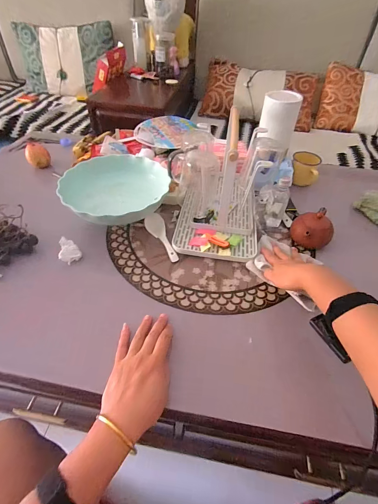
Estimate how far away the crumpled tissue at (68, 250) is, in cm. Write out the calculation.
Edges: (70, 239), (70, 264)
Real size across the line of sight ≈ 4.9 cm
Size in pixels = 264 - 239 = 25 px
Focal length ≈ 260 px
Depth = focal length × real size / size in pixels = 260 × 4.9 / 25 = 51.0 cm
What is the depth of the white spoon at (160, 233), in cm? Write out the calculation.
Edges: (150, 214), (174, 263)
Real size across the line of sight ≈ 11.6 cm
Size in pixels = √((174 - 150)² + (263 - 214)²) = 55 px
Depth = focal length × real size / size in pixels = 260 × 11.6 / 55 = 54.8 cm
